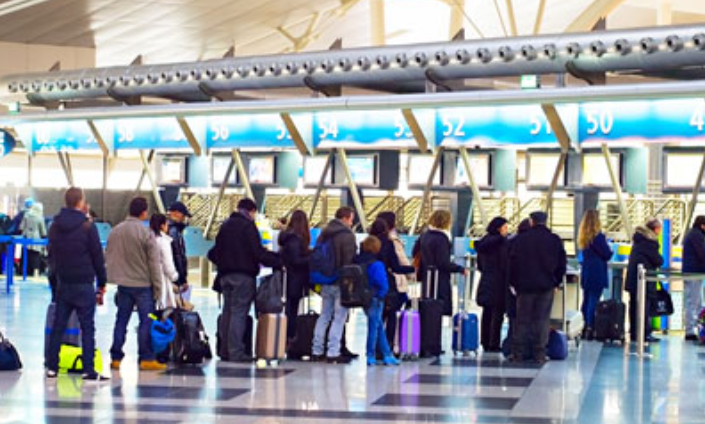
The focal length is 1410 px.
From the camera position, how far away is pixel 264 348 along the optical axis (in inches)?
546

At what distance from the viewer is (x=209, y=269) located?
29.6 metres

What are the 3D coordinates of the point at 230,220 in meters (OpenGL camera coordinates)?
(-1.16, -0.08, -13.49)

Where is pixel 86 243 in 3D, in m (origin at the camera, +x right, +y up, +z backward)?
(-2.30, -0.27, -12.33)

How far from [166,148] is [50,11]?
17.2ft

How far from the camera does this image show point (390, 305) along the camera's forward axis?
586 inches

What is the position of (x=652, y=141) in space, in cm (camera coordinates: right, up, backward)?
(393, 92, -1840)

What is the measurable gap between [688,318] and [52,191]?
25.4 meters

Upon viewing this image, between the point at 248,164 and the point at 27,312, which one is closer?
the point at 27,312

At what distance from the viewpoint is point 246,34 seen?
32.6m

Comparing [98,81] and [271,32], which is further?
[271,32]

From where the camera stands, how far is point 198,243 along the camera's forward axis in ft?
92.6

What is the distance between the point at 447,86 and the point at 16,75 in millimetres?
9582

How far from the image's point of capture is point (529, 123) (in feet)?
64.0

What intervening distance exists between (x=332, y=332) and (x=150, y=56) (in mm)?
20546

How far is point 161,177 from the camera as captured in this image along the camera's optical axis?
29202 millimetres

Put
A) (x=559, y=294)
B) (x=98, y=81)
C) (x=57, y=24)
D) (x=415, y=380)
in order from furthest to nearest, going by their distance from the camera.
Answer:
1. (x=57, y=24)
2. (x=98, y=81)
3. (x=559, y=294)
4. (x=415, y=380)

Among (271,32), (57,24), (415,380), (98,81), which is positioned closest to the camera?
(415,380)

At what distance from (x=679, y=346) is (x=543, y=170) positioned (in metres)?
9.55

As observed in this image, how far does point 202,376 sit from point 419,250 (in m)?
3.62

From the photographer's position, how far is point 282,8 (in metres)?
30.0

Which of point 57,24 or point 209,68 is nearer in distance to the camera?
point 209,68

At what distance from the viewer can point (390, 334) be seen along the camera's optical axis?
15.0 m
